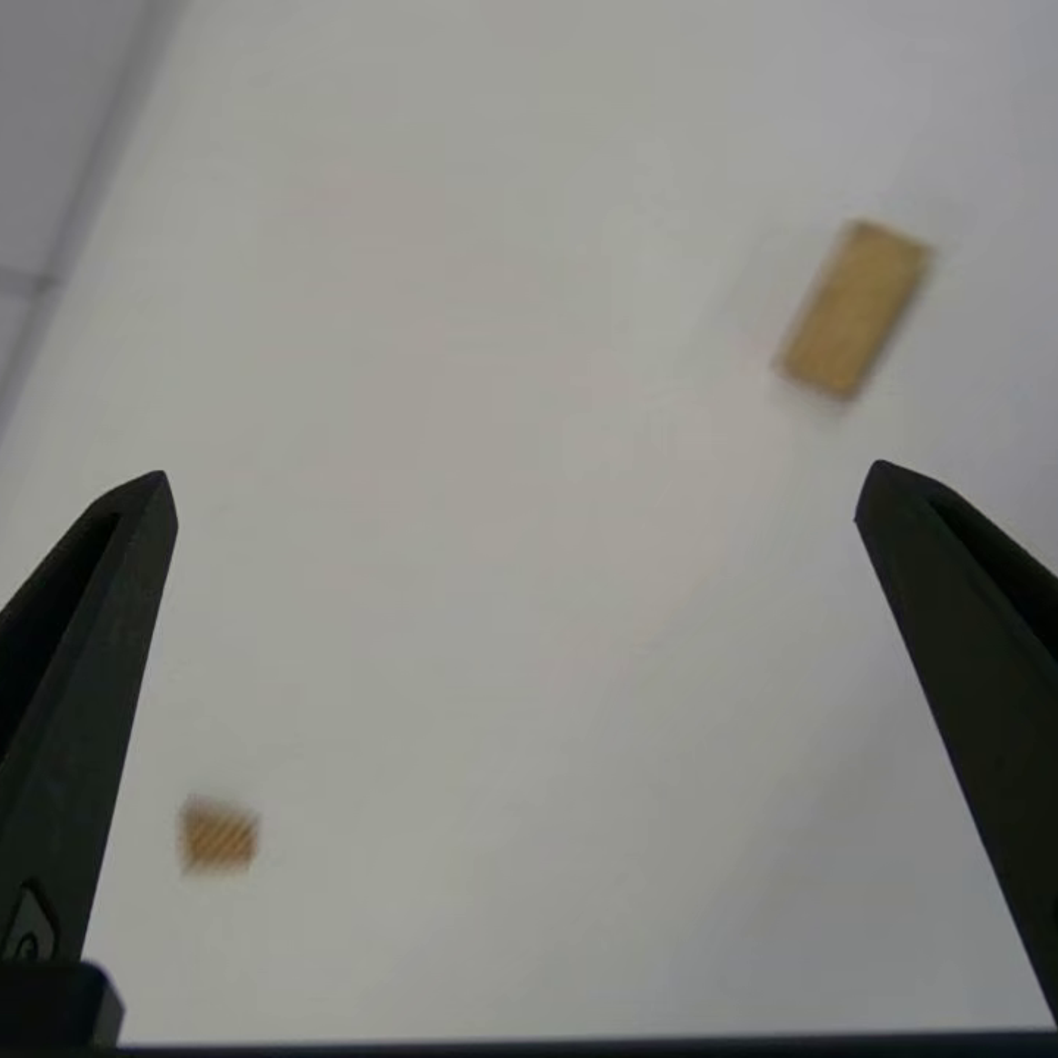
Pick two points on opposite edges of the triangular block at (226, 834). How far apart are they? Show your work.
Physical size ≈ 4.5 cm
Opposite edges: (178, 834), (259, 834)
Size in the image = 259 - 178 = 81 px
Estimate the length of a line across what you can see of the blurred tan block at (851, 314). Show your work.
Physical size ≈ 6.2 cm
Opposite edges: (812, 391), (896, 229)
Size in the image = √((896 - 812)² + (391 - 229)²) = 182 px
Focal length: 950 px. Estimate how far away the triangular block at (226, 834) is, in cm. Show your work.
Distance from the camera = focal length · physical size / size in the image = 950 · 4.5 / 81 = 52.8 cm
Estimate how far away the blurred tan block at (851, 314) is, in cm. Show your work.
Distance from the camera = focal length · physical size / size in the image = 950 · 6.2 / 182 = 32.4 cm
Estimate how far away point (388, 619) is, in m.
0.46
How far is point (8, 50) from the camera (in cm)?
42.3
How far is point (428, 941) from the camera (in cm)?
46.8
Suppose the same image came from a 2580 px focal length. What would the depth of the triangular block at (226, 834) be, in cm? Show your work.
Distance from the camera = focal length · physical size / size in the image = 2580 · 4.5 / 81 = 143.3 cm
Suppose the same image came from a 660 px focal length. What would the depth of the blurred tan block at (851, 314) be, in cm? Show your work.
Distance from the camera = focal length · physical size / size in the image = 660 · 6.2 / 182 = 22.5 cm
